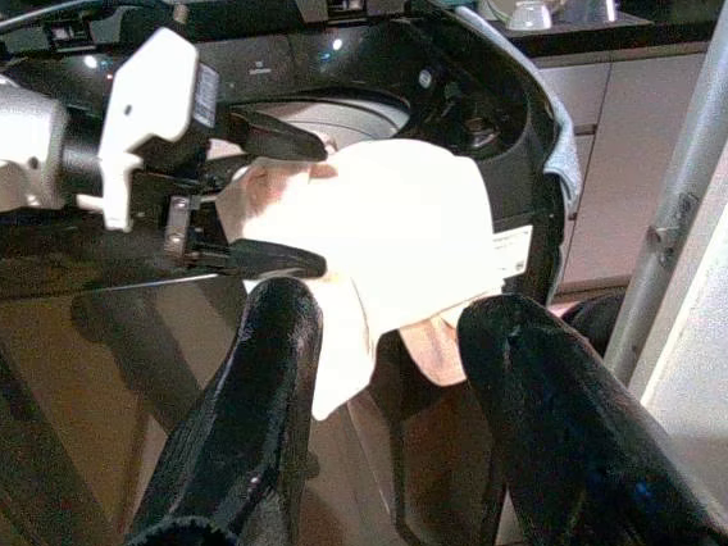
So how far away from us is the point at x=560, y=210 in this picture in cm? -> I'd estimate 39.7 cm.
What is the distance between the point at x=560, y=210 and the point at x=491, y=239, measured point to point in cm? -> 7.0 cm or so.
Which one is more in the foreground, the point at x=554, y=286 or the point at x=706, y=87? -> The point at x=706, y=87, by the look of it.
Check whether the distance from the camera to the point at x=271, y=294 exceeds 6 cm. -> Yes.
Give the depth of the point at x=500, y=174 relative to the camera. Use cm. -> That's 37.4 cm.
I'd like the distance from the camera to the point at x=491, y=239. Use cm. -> Its depth is about 36.8 cm.
